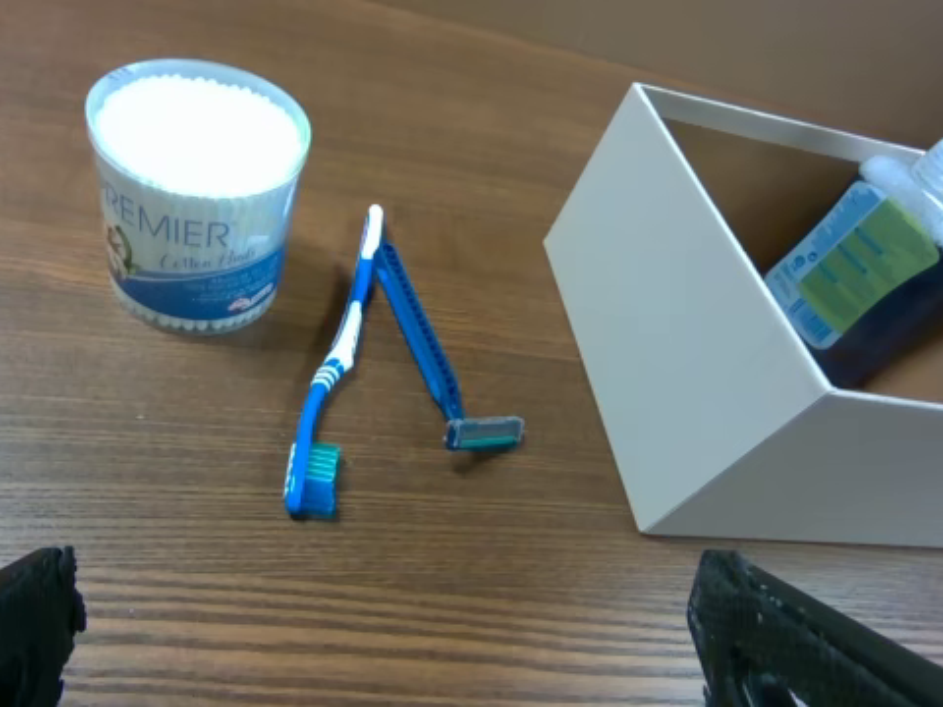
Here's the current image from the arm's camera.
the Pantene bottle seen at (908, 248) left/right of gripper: Right.
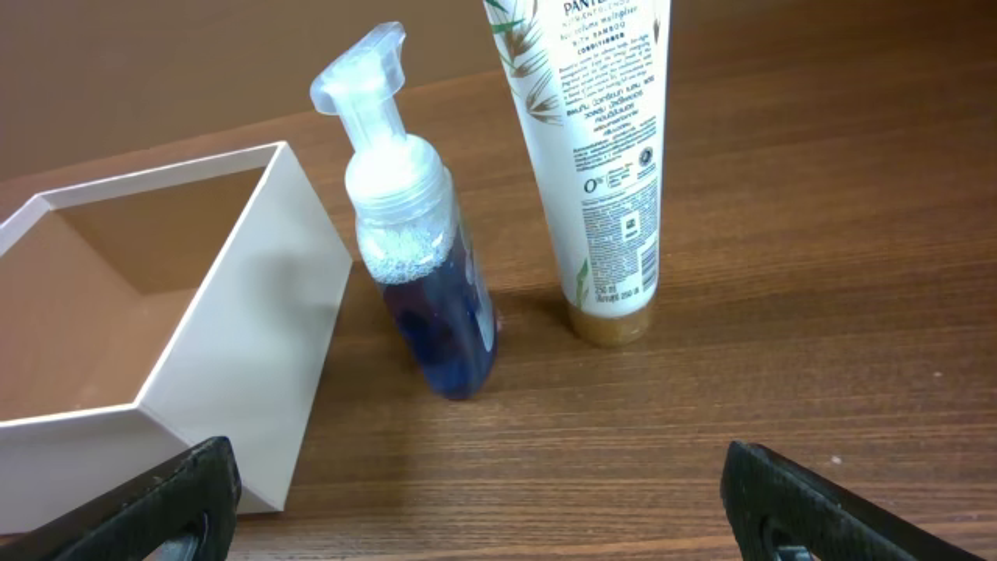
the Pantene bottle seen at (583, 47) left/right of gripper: Right.
